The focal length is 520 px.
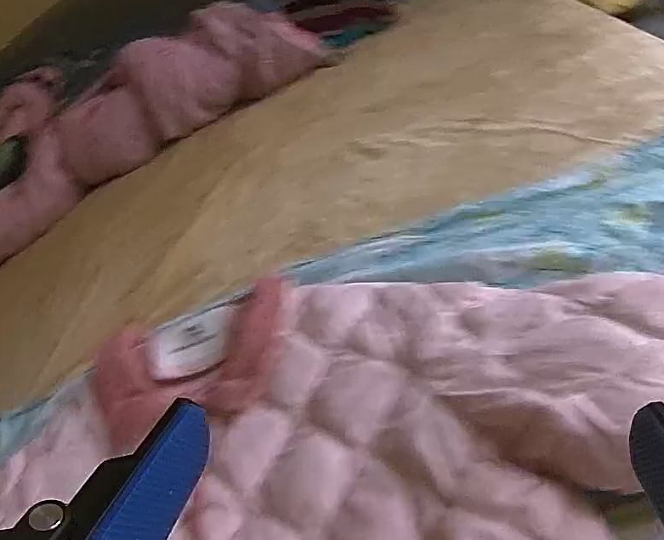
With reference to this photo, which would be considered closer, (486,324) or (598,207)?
(486,324)

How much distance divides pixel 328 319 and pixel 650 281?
10.34 inches

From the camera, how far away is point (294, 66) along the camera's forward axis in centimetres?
118.4

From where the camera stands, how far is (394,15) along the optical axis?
131.5cm

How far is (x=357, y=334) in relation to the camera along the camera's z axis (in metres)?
0.42

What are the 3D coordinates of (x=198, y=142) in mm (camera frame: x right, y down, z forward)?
(-333, -307, 1225)

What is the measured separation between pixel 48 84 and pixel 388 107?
1211mm

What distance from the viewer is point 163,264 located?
0.76m

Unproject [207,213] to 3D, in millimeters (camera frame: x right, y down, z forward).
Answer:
(-205, -91, 836)

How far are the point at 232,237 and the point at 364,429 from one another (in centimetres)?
44.1

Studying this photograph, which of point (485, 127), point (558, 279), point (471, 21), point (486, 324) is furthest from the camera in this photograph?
point (471, 21)

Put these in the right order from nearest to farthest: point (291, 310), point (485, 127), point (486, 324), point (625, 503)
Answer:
point (625, 503)
point (486, 324)
point (291, 310)
point (485, 127)

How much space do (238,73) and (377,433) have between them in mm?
1074

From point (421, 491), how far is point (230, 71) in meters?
1.14

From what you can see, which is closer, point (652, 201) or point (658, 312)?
point (658, 312)

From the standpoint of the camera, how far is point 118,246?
94.1 centimetres

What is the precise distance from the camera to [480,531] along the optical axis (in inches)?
9.66

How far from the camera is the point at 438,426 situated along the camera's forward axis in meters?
0.31

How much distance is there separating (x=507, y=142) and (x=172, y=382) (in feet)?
1.55

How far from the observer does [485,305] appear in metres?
0.37

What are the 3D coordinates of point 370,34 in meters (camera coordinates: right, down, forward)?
(0.086, -0.628, 1.294)

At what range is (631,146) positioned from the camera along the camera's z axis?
48.5 centimetres

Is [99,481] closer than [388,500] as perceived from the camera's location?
Yes
